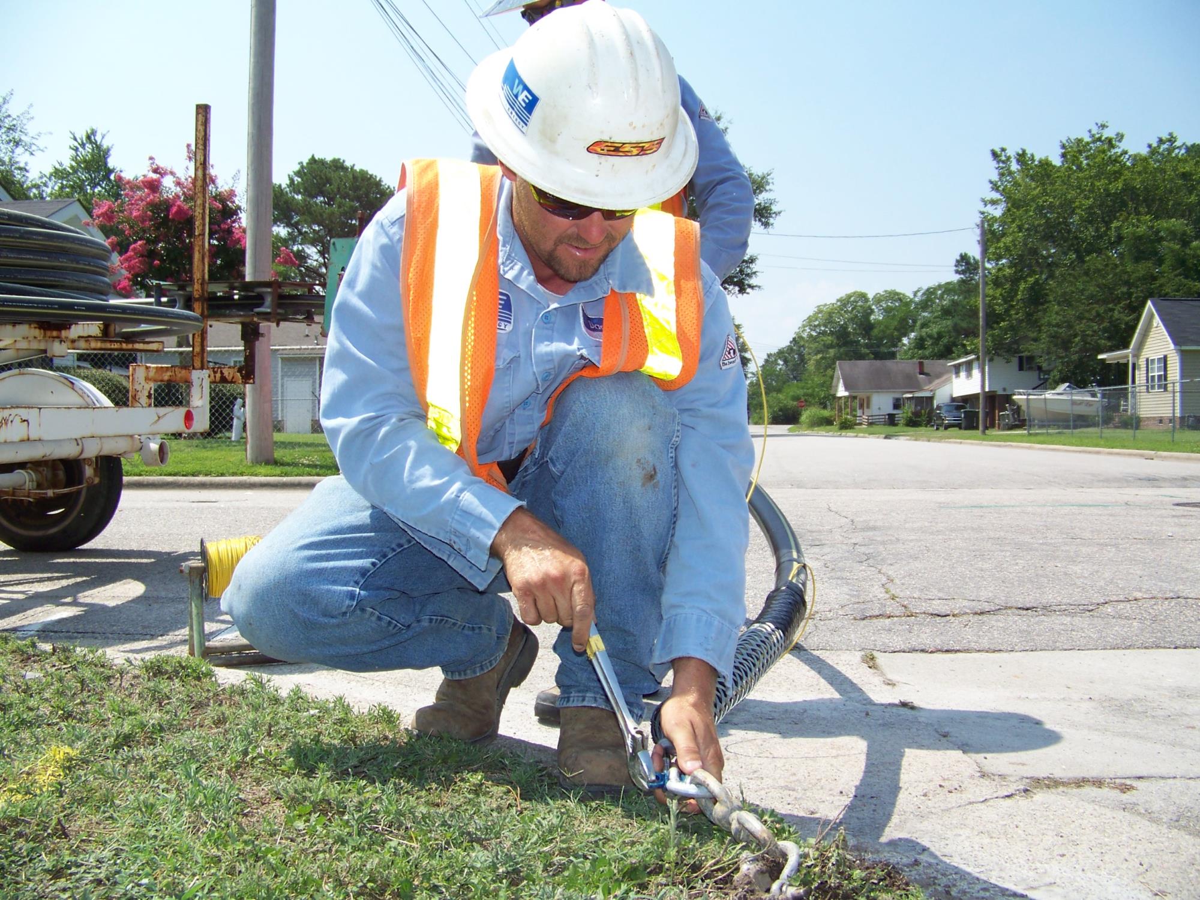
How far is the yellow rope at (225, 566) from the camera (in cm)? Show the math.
Edges: (220, 540), (220, 597)
Real size: about 17.0 cm
Apparent size = 597 - 540 = 57 px
Focal length: about 960 px
Depth = focal length * real size / apparent size = 960 * 17.0 / 57 = 286.3 cm
